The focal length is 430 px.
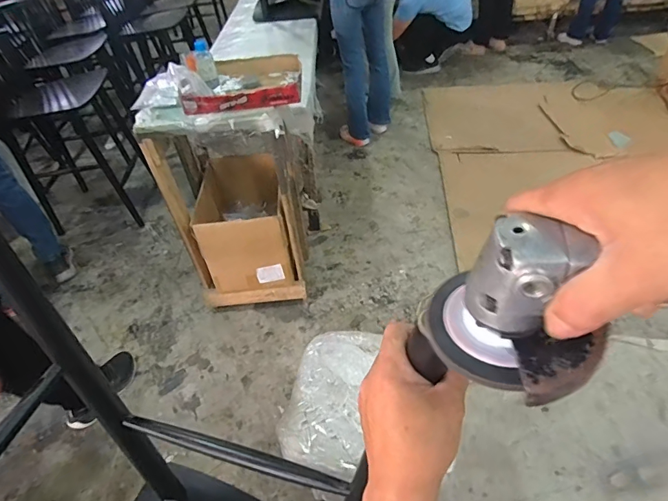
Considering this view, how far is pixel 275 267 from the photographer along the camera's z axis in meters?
1.66

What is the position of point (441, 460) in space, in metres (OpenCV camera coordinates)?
(0.074, 0.144, 0.294)

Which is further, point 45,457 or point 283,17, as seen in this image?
point 283,17

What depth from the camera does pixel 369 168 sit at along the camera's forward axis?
250.7 cm

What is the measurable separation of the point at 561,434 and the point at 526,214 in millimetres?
1377

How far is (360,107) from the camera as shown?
266.3 centimetres

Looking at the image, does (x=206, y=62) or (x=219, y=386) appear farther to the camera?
(x=219, y=386)

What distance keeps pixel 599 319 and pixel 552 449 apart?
1.35 meters

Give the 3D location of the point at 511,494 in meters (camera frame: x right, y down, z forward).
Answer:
(0.500, 0.687, 1.207)

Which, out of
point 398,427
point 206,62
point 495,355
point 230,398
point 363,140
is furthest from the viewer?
point 363,140

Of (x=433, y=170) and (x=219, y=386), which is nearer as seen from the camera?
(x=219, y=386)

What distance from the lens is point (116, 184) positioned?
2.17 meters

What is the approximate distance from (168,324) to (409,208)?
4.178 ft

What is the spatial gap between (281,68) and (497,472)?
1393mm

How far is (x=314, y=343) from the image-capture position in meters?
0.97

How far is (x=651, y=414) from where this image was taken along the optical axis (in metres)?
1.38

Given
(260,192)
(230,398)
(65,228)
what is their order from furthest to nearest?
(65,228), (260,192), (230,398)

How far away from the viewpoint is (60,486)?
1331mm

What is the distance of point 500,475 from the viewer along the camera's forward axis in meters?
1.24

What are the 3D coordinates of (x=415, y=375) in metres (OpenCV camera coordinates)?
(0.059, 0.091, 0.311)

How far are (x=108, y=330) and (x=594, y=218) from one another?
6.448ft

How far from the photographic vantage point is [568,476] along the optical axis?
4.029 feet

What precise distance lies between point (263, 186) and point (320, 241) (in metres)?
0.37
